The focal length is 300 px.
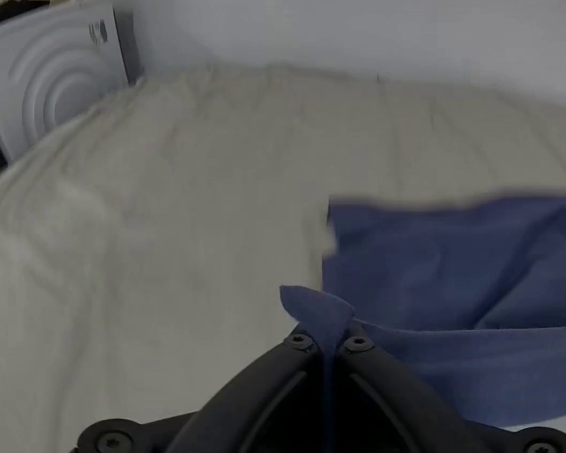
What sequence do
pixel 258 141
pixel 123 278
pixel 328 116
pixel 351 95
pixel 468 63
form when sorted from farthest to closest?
pixel 468 63 → pixel 351 95 → pixel 328 116 → pixel 258 141 → pixel 123 278

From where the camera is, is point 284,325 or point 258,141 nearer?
point 284,325

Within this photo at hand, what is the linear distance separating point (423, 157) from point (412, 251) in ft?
0.620

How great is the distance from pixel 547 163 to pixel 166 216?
21.42 inches

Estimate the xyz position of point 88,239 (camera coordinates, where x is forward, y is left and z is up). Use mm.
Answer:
(323, 233, -22)

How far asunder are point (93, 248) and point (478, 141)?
0.561 meters

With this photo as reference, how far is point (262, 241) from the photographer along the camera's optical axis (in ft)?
0.980

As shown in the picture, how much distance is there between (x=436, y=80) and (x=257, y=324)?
0.868 m

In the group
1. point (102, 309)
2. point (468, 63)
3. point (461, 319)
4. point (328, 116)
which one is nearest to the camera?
point (461, 319)

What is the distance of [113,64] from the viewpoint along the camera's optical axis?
2.997ft

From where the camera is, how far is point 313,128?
18.56 inches

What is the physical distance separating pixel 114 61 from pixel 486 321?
4.118 feet

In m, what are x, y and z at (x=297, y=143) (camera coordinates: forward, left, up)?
(0.436, -0.019, 0.121)

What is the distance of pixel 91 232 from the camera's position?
0.331m

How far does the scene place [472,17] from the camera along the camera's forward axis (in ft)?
1.935

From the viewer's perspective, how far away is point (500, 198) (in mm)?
292

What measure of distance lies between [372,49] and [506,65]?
1.368ft

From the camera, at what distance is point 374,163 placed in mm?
380

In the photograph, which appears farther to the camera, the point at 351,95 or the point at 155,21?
the point at 155,21

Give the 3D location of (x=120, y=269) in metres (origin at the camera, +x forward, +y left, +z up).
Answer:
(0.288, 0.166, -0.047)

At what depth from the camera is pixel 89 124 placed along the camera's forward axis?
60.8 cm

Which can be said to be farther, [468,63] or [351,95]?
[468,63]

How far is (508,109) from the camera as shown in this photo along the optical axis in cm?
50.6
